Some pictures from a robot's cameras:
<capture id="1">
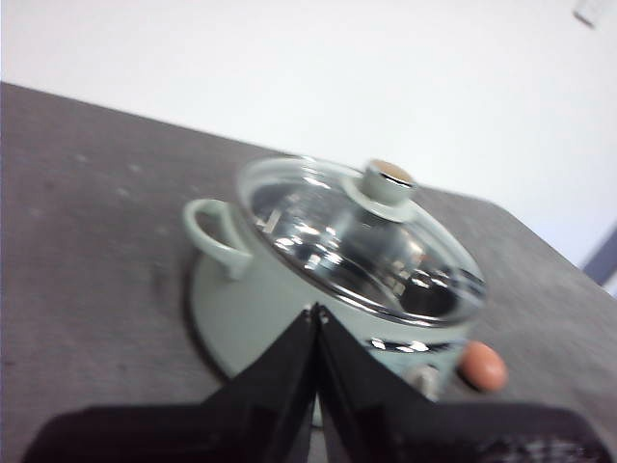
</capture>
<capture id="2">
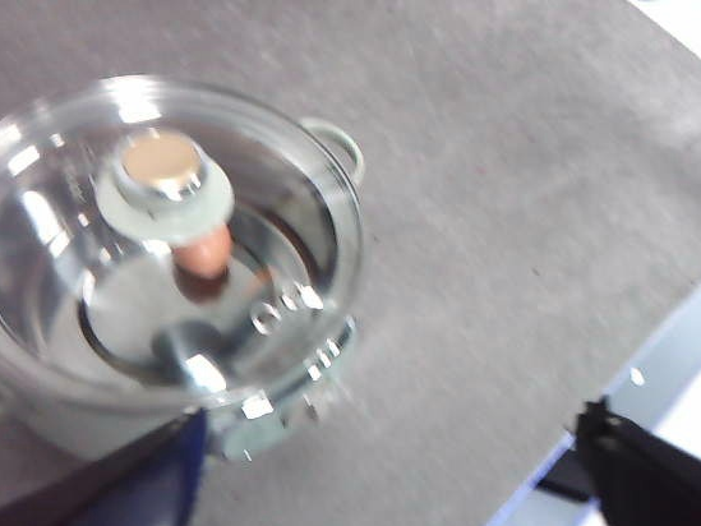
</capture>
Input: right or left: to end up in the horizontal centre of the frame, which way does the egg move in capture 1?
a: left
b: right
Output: a: left
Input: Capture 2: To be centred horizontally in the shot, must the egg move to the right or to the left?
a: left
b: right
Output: b: right
